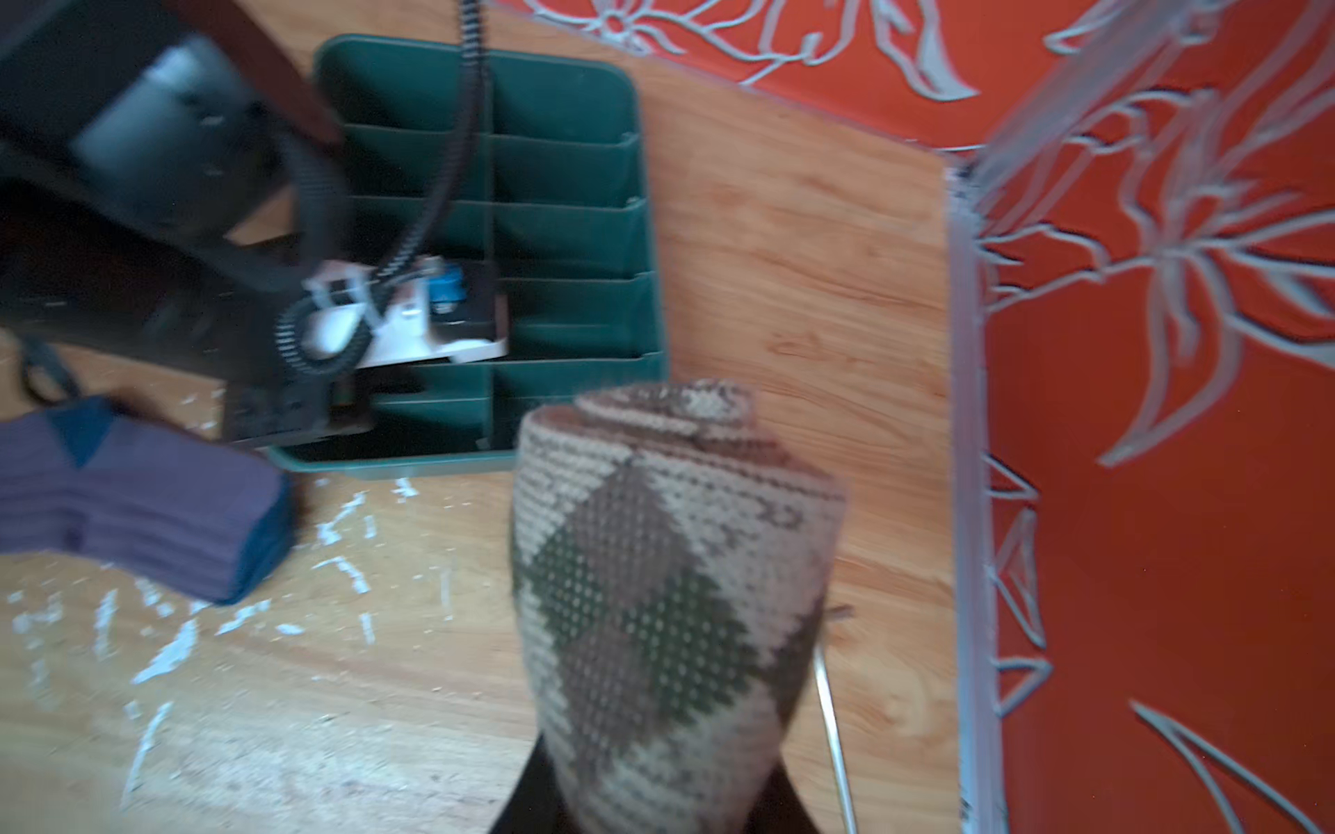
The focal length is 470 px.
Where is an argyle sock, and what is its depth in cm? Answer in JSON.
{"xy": [678, 525], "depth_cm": 5.3}
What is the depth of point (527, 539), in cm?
6.5
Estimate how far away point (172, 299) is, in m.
0.179
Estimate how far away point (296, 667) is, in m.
0.300
